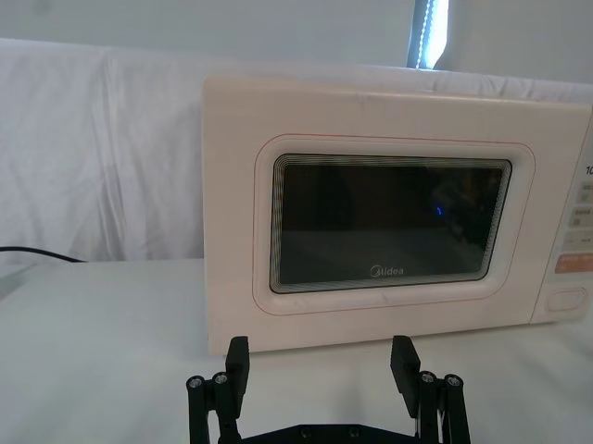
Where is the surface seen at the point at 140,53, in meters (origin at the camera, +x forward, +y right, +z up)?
(0.535, -0.234, 0.248)

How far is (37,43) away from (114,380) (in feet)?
1.554

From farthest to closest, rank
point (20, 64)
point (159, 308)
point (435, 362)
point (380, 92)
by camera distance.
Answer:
point (20, 64) > point (159, 308) > point (435, 362) > point (380, 92)

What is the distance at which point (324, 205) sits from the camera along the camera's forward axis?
1.021 ft

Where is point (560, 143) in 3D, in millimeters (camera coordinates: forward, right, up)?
(339, 242, 72)

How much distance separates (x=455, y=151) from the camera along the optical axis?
316 millimetres

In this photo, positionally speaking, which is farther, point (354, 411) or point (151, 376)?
point (151, 376)

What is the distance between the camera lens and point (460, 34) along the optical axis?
0.852 m

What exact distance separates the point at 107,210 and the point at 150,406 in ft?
1.260

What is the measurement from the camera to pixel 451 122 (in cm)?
30.4

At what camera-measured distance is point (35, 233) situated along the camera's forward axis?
22.39 inches

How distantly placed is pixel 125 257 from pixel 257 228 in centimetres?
40.7

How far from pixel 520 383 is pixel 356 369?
150 millimetres

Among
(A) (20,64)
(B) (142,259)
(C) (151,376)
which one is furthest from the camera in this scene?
(B) (142,259)

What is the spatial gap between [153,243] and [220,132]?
408 millimetres

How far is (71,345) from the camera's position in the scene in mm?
357

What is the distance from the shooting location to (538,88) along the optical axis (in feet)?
2.269

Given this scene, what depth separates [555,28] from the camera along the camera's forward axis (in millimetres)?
860

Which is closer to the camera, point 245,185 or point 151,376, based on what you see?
point 245,185

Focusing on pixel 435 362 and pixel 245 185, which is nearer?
pixel 245 185

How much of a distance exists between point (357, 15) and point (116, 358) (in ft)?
2.654

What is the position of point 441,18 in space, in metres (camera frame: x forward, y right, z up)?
(0.832, 0.324, 0.464)

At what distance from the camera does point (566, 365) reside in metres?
0.361
